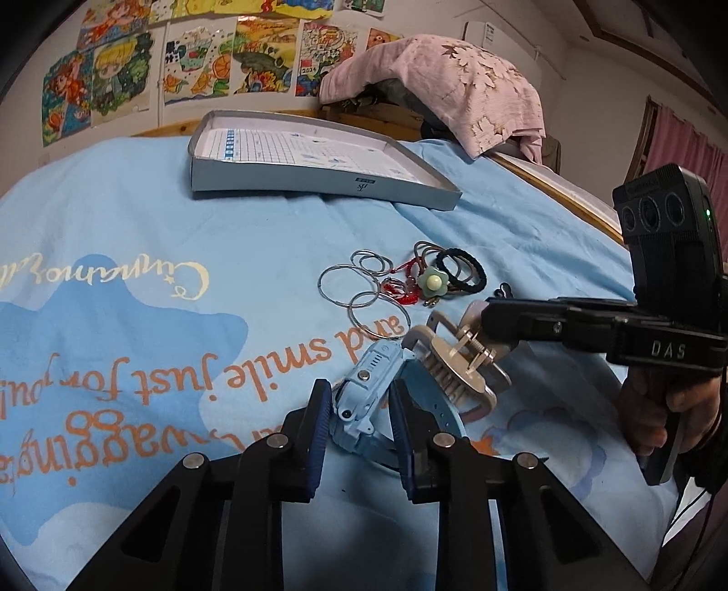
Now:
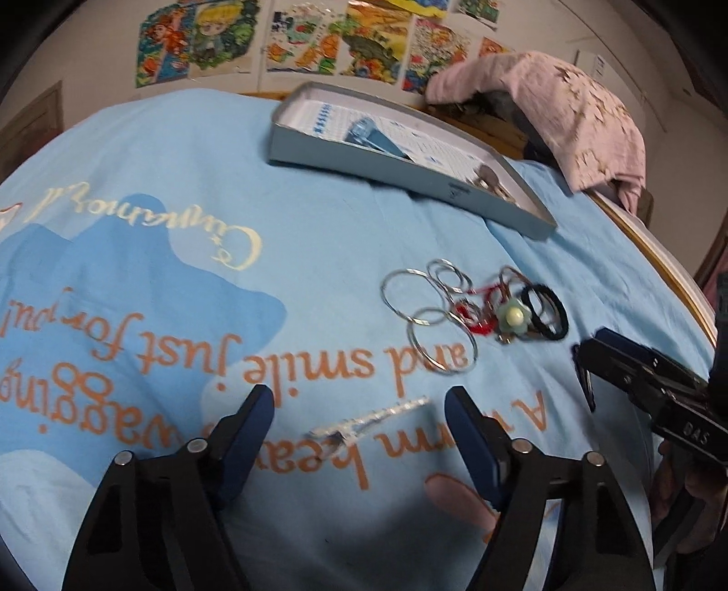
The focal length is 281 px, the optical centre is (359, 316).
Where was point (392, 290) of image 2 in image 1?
[328, 285]
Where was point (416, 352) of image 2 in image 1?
[360, 330]
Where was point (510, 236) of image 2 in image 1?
[419, 213]
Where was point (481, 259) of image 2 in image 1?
[396, 240]
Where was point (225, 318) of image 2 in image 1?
[198, 343]
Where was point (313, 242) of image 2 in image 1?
[250, 262]
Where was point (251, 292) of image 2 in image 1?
[212, 316]
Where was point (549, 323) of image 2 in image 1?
[467, 279]
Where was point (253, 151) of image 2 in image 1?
[175, 189]
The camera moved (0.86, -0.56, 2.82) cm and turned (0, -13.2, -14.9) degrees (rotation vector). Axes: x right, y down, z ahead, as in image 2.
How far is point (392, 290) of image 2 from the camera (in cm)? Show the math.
In image 1: (328, 285)
Lens distortion: small
With the camera's turn undone = (328, 285) rotated by (0, 13.2, 14.9) degrees = (401, 286)
Parallax in x = 401 - 392 = 9 px, too small to triangulate
Depth ~ 17.1 cm
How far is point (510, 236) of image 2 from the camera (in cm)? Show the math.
In image 1: (419, 213)
Lens distortion: too large to triangulate
Depth ~ 26.5 cm
